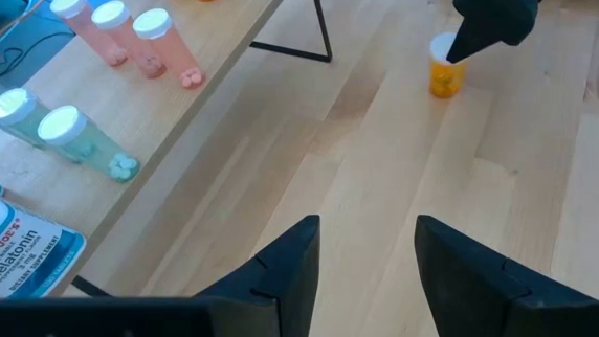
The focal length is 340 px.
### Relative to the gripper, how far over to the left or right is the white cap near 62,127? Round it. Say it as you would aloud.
left eighteen centimetres

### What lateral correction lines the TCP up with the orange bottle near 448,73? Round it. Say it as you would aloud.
right twelve centimetres

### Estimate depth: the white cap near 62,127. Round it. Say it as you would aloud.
twenty-one centimetres

